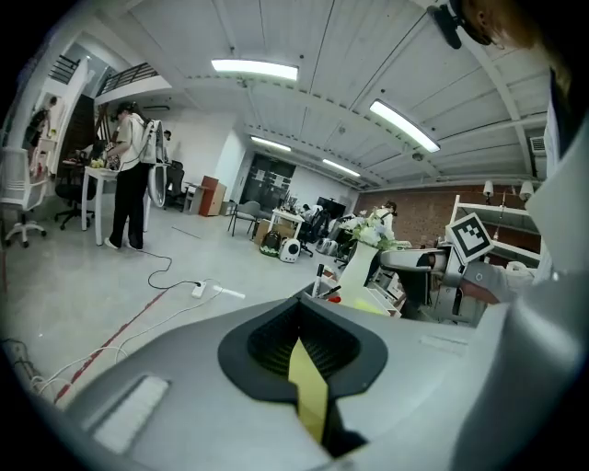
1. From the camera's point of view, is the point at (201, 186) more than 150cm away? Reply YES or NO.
YES
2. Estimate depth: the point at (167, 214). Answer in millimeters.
Its depth is about 2223mm.
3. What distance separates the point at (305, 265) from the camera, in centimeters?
Somewhere near 243.1cm.
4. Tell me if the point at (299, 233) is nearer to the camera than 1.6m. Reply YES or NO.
NO
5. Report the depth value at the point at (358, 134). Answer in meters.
The camera is 2.427m from the point at (358, 134).
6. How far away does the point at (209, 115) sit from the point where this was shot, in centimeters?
Maybe 259.0cm.
